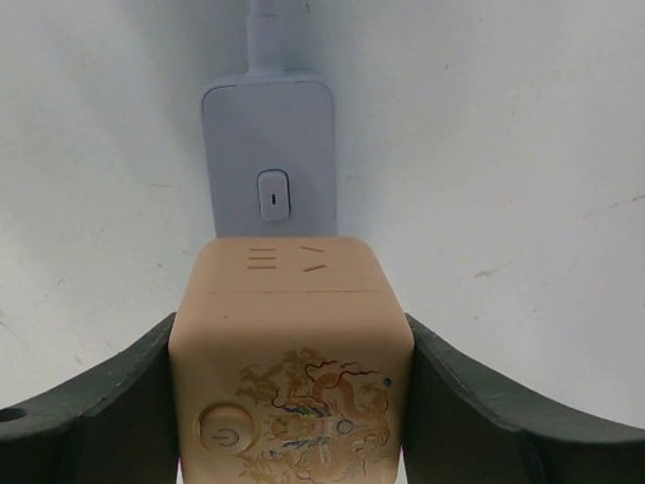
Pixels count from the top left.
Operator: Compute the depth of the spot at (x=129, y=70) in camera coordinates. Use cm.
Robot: approx. 18.5 cm
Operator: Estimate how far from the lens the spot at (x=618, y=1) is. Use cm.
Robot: approx. 17.0 cm
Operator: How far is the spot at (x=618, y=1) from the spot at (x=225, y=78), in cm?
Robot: approx. 13.4 cm
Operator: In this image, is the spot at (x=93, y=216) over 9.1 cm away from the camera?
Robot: yes
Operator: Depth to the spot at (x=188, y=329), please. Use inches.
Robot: approx. 4.3 in
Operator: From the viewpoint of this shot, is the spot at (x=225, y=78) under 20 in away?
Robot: yes
